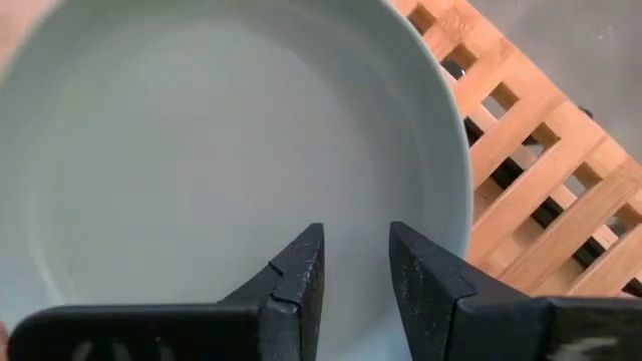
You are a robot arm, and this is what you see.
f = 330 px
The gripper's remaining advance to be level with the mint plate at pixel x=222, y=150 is 5.0 centimeters.
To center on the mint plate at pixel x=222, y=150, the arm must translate left.
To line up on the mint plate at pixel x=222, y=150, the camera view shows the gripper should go up.
